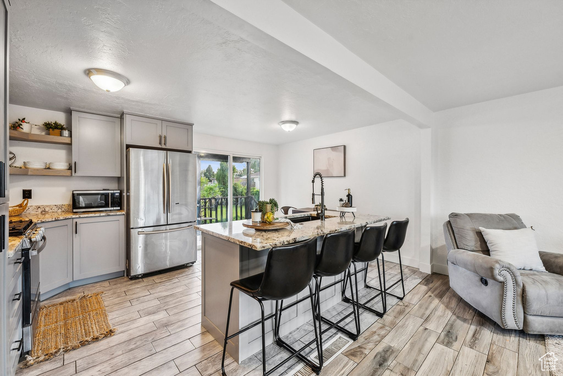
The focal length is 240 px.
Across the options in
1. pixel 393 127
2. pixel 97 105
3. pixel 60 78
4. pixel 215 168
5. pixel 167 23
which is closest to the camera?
pixel 167 23

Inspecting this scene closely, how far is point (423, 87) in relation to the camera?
106 inches

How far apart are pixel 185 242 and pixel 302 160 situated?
3120 millimetres

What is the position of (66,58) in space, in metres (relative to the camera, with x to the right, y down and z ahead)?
(-1.83, -1.10, 2.03)

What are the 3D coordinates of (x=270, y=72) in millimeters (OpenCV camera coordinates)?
(-110, -1127, 2318)

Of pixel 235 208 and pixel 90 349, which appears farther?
pixel 235 208

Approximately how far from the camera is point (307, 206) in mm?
5535

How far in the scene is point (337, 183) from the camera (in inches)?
193

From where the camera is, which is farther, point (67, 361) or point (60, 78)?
point (60, 78)

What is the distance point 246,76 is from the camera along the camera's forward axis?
239cm

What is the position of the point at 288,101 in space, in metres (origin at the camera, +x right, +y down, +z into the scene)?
(0.10, -1.12, 3.11)

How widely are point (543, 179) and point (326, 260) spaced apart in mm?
2971

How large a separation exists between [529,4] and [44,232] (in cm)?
482

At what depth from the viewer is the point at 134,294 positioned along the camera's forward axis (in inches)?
115

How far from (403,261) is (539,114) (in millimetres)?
2582

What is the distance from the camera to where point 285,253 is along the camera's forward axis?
1473 millimetres

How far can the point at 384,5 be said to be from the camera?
148cm

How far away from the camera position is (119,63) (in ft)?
6.96

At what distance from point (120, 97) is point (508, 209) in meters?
5.03

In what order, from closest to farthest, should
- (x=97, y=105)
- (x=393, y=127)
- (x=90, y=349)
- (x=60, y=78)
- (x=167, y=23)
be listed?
1. (x=167, y=23)
2. (x=90, y=349)
3. (x=60, y=78)
4. (x=97, y=105)
5. (x=393, y=127)

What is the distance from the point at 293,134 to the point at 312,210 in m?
1.79

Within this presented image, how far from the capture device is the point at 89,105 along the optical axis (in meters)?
3.18

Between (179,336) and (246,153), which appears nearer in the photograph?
(179,336)
